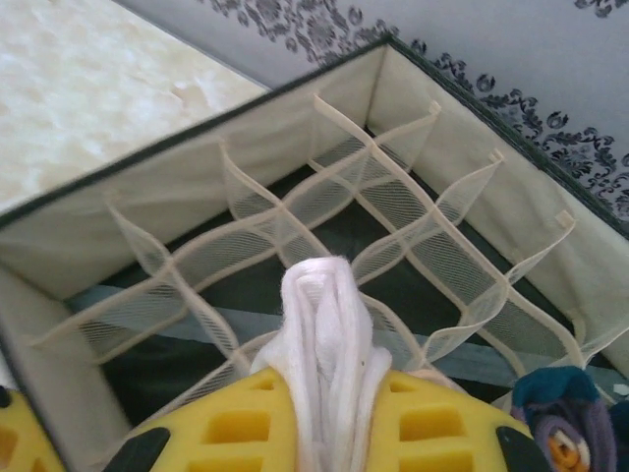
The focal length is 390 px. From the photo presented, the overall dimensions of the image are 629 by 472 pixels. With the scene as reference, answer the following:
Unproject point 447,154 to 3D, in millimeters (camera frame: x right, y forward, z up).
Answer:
(108, 314, 70)

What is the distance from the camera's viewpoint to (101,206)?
0.769 ft

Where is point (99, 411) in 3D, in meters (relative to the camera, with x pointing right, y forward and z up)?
(-0.123, 0.219, -0.098)

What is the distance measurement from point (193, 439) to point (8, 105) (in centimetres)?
42.7

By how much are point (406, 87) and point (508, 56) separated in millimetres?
74

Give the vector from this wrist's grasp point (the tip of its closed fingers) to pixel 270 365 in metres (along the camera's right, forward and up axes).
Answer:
(-0.010, -0.008, 0.008)

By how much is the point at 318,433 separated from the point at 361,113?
0.320 metres

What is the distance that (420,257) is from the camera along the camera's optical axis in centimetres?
31.8

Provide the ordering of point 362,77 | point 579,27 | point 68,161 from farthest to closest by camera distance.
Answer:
1. point 68,161
2. point 362,77
3. point 579,27

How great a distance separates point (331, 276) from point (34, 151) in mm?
361

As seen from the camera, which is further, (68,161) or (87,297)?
(68,161)

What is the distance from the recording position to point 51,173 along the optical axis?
33.2 centimetres

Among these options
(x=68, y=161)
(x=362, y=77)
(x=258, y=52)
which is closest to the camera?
(x=362, y=77)

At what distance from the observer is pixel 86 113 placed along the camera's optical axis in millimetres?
366

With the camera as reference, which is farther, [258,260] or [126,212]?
[258,260]

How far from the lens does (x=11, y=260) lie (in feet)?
0.721

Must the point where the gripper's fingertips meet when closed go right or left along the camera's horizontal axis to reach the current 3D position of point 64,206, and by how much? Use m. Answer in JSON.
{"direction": "left", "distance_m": 0.145}

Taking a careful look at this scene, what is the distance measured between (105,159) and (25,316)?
0.593 ft

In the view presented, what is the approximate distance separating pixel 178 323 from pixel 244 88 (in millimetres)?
248

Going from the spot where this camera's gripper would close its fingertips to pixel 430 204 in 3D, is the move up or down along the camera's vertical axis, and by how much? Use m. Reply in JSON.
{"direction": "up", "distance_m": 0.060}

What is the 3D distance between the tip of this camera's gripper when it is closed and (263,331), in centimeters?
20.3

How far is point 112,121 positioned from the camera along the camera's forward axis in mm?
365

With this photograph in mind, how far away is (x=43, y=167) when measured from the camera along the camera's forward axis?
334 millimetres

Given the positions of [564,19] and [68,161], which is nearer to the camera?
[564,19]

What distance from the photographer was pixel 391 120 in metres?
0.346

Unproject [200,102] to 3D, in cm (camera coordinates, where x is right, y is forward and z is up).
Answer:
(-11.4, 38.7, 13.8)

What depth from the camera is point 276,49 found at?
38.8 centimetres
